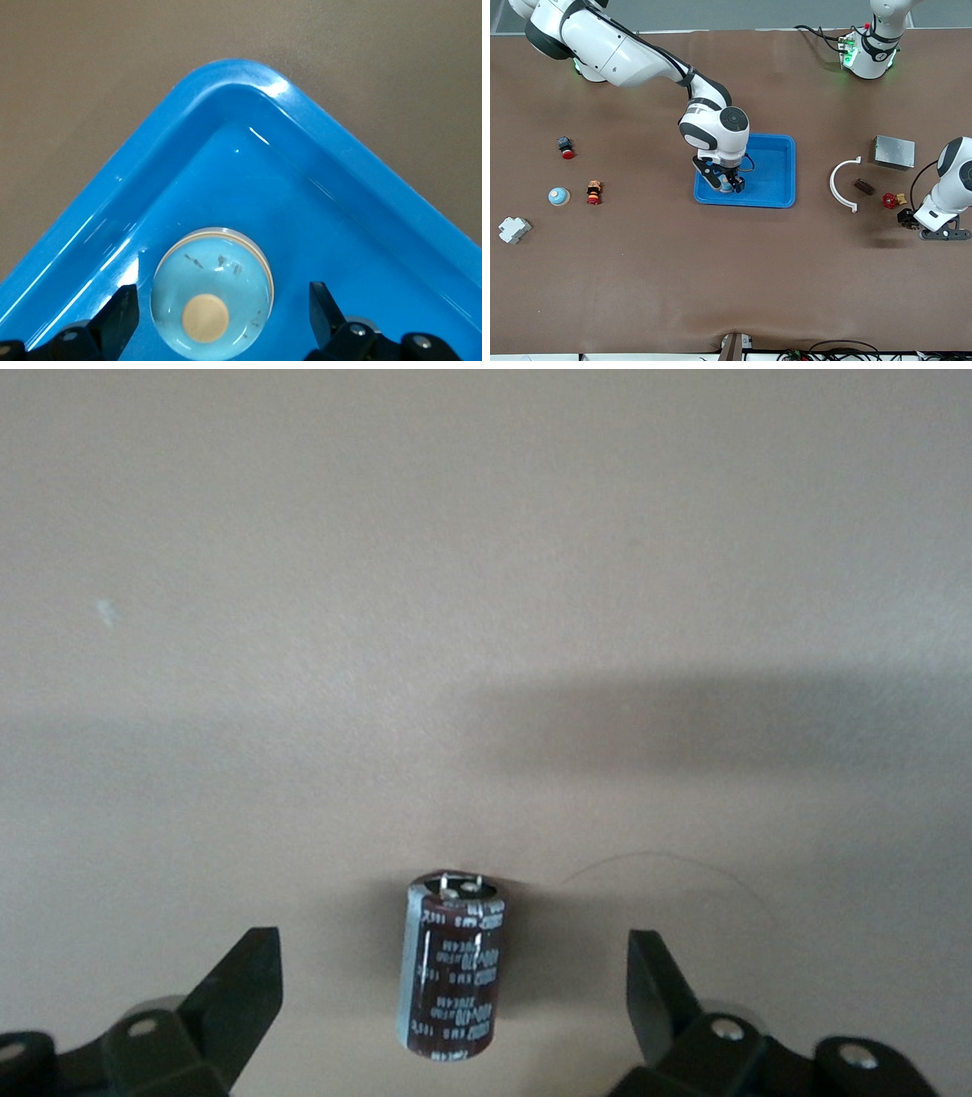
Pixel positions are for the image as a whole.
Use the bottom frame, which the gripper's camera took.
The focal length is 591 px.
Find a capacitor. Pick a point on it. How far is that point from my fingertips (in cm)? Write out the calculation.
Where the fingertips would meet: at (454, 960), depth ≈ 16.4 cm
Capacitor: at (452, 977), depth ≈ 16.2 cm
Ahead = object depth − fingertip depth = 16.2 − 16.4 = -0.2 cm
Right of the fingertips ≈ 0.0 cm
Down from the fingertips ≈ 0.3 cm
Straight-line distance = √(ahead² + right² + down²) = √((-0.2)² + 0.0² + 0.3²) = 0.4 cm
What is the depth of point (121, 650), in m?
0.199
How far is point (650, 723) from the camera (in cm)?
17.6
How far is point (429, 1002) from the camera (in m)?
0.163
